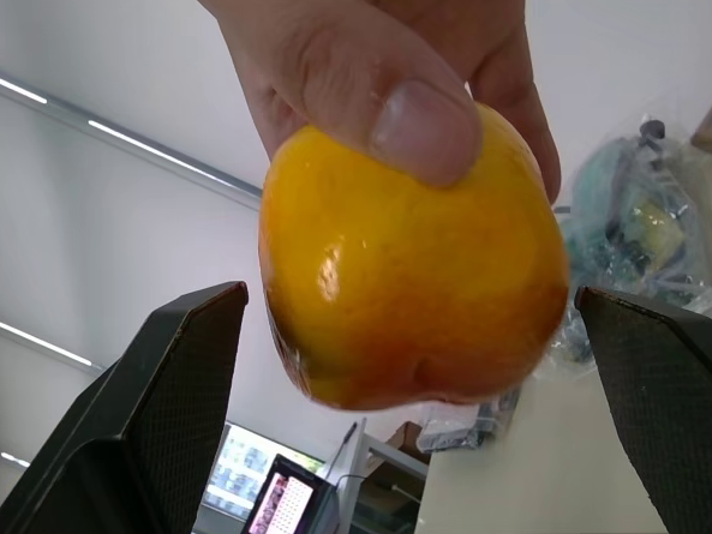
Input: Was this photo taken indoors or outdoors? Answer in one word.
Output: Indoors
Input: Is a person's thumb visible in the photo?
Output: Yes, it is.
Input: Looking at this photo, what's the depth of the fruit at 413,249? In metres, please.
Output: approx. 0.076 metres
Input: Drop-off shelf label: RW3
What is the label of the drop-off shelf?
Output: RW3
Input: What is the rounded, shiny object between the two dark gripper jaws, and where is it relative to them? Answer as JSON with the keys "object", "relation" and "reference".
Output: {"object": "yellow-orange fruit", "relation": "between", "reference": "dark gripper jaws"}
